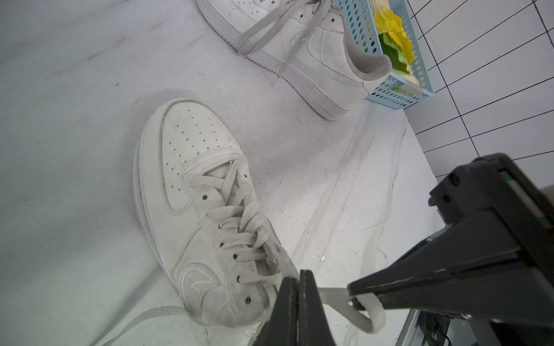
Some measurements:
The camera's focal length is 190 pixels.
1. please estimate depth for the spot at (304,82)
29.5 centimeters
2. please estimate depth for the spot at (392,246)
37.3 centimeters
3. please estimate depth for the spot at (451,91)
49.2 centimeters
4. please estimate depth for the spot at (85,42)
18.4 centimeters
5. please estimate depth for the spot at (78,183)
16.0 centimeters
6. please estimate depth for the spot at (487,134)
47.4 centimeters
